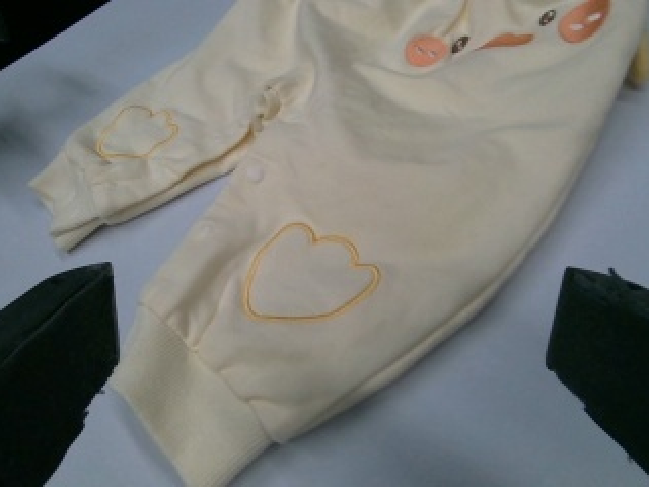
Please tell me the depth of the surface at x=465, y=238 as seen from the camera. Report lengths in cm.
18.7 centimetres
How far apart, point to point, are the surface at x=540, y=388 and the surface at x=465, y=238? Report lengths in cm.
6.2 centimetres
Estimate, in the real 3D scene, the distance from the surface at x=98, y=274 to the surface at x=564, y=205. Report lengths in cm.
19.7 centimetres
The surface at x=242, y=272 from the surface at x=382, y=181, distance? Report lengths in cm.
7.7 centimetres
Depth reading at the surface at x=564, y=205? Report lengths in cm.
20.5 centimetres
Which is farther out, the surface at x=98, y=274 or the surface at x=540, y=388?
The surface at x=540, y=388
